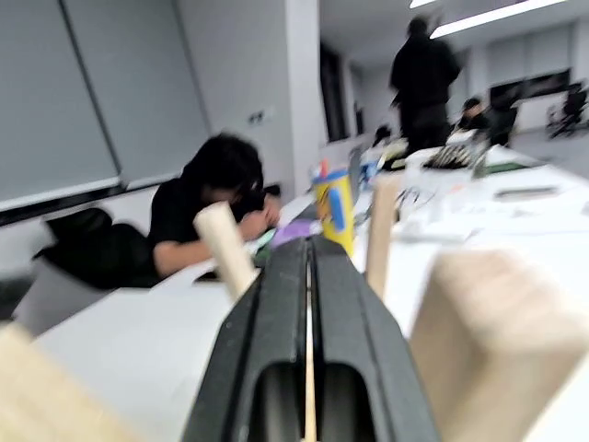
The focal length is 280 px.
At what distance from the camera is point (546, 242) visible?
0.571 metres

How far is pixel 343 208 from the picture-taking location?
0.623 metres

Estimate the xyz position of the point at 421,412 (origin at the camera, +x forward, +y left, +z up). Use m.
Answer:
(0.048, -0.021, -0.031)

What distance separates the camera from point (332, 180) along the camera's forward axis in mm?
628

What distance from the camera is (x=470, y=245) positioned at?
0.633 m

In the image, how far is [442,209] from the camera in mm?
697

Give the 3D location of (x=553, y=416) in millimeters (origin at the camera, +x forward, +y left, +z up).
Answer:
(253, -237, -169)

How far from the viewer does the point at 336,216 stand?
24.35 inches

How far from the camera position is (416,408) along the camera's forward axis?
0.049 m

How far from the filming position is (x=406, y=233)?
71.9 centimetres

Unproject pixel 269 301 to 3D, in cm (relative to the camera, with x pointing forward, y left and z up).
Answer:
(6.4, 0.7, -1.5)

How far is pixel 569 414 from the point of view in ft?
0.820
